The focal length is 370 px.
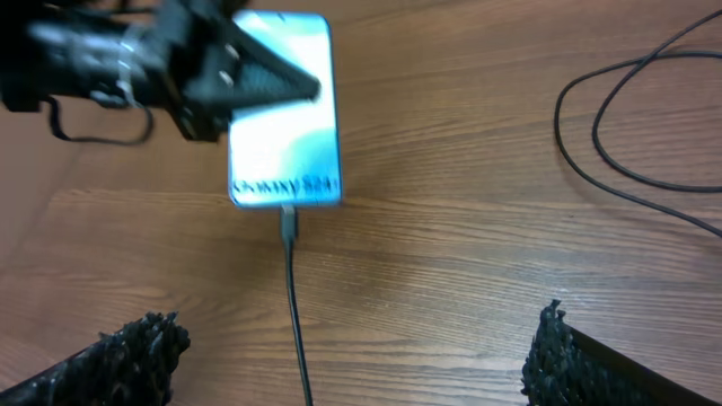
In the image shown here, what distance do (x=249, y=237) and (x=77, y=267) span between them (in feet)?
1.200

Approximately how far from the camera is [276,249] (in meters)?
0.494

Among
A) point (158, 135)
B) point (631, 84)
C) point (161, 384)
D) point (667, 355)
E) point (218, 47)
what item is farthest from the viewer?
point (158, 135)

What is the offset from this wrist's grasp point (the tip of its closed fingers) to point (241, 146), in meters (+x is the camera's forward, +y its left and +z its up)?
(0.159, 0.080, 0.073)

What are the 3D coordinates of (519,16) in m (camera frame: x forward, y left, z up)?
(0.530, -0.236, 0.270)

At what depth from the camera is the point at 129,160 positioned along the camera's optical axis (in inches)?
29.15

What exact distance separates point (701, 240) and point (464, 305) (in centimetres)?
21.6

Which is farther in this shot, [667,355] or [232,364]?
[232,364]

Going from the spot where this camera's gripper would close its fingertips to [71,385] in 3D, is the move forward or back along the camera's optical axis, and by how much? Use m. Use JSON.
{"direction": "back", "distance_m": 0.034}

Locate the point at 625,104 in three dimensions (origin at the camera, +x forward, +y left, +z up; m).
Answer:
(0.408, -0.302, 0.109)

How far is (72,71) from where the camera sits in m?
0.231

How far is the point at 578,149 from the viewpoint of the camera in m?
0.404

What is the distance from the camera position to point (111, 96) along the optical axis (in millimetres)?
244

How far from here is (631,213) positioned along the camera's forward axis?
1.165 feet

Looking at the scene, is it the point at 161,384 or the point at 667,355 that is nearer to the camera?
the point at 161,384

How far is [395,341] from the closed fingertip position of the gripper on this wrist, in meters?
0.311

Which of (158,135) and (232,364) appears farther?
(158,135)

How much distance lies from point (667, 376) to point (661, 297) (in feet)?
0.210

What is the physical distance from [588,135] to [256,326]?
448 millimetres

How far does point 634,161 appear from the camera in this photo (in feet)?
1.233

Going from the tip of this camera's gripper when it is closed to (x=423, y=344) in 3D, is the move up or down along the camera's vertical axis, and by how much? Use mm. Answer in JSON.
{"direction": "down", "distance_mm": 110}

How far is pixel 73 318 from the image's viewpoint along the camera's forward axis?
0.581 meters

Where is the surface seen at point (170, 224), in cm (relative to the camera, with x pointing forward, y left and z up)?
(59.9, 30.7, -3.9)

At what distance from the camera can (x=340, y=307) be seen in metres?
0.423

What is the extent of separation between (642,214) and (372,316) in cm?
28.8

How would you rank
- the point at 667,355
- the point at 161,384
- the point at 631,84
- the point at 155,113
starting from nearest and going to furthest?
the point at 161,384
the point at 667,355
the point at 631,84
the point at 155,113
